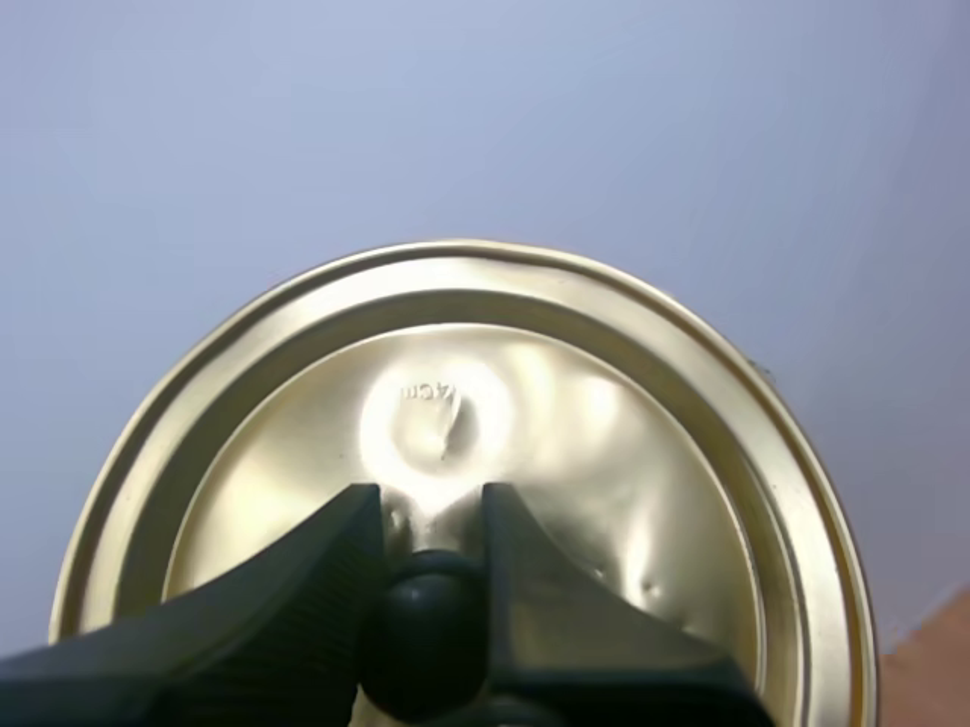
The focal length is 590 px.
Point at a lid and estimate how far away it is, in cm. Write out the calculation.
Location: (429, 370)
Edges: (131, 424), (839, 506)
Span in the image = √((839 − 131)² + (506 − 424)²) = 713 px
True span ≈ 15.9 cm
Distance = focal length × true span / span in the image = 590 × 15.9 / 713 = 13.2 cm
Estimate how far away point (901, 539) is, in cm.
49.0
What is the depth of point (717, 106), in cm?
35.2
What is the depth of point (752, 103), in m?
0.356
